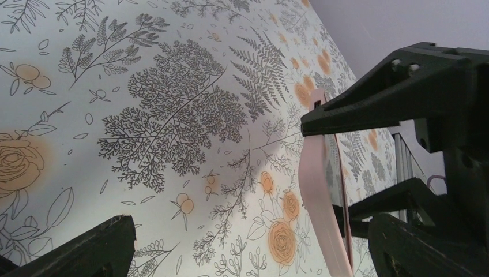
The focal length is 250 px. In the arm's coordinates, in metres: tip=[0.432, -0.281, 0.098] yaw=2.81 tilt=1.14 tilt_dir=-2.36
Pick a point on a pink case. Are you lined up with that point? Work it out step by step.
Pink case: at (313, 186)
Going straight down, the gripper lands at: (151, 246)
Offset right in the image: about 0.030 m
Offset up in the image: about 0.021 m
Image right, in the arm's axes = (cos(yaw), sin(yaw)) = (cos(2.81), sin(2.81)) = (-0.946, 0.326)
Image up, in the arm's axes = (-sin(yaw), cos(yaw)) = (-0.326, -0.946)
Move = offset right * image right + offset up * image up = 0.030 * (-0.946, 0.326) + 0.021 * (-0.326, -0.946) = (-0.035, -0.010) m
New position = tip + move = (0.432, -0.281) + (-0.035, -0.010) = (0.397, -0.291) m
Distance to move = sqrt((-0.035)^2 + (-0.010)^2) = 0.036 m
Lined up (within 0.02 m)? 0.036 >= 0.02, so no
